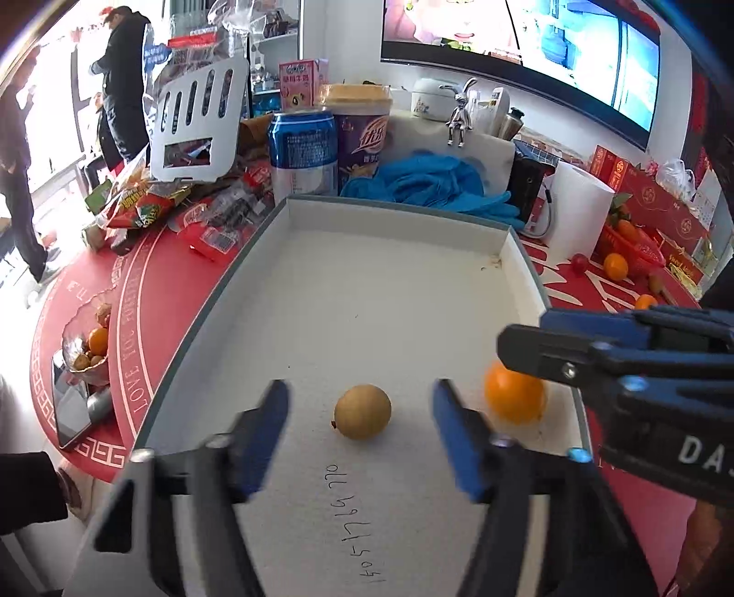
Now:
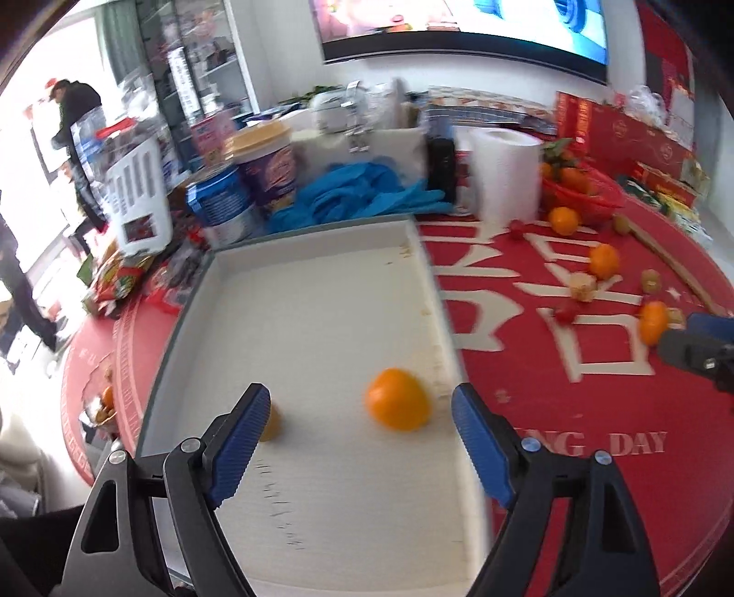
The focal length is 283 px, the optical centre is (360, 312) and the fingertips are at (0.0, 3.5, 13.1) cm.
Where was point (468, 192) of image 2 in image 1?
[540, 217]
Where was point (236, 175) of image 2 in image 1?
[331, 123]
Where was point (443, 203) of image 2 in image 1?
[517, 220]
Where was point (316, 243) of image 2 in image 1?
[403, 223]
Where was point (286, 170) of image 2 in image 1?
[377, 138]
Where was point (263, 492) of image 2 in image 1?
[333, 507]
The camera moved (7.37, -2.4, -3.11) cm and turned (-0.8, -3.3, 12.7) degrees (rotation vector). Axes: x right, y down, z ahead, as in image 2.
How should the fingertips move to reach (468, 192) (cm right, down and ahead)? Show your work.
In image 1: (540, 217)
Lens distortion: too large to triangulate
Depth ≈ 28.2 cm
Right of the camera ≈ 12.3 cm
Down from the camera ≈ -13.6 cm
Offset = (right, down, depth) - fingertips = (12.3, -13.6, 28.2) - (0.0, 3.5, 13.1) = (12.3, -17.1, 15.1) cm
Would the fingertips close on that exact spot? no
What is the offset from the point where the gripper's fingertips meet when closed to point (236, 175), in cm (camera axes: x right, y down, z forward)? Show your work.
In image 1: (331, 123)
Lens distortion: too large to triangulate
Depth ≈ 23.8 cm
Right of the camera ≈ -12.3 cm
Down from the camera ≈ -13.7 cm
Offset = (right, down, depth) - fingertips = (-12.3, -13.7, 23.8) - (0.0, 3.5, 13.1) = (-12.3, -17.2, 10.7) cm
Would the fingertips close on that exact spot? no
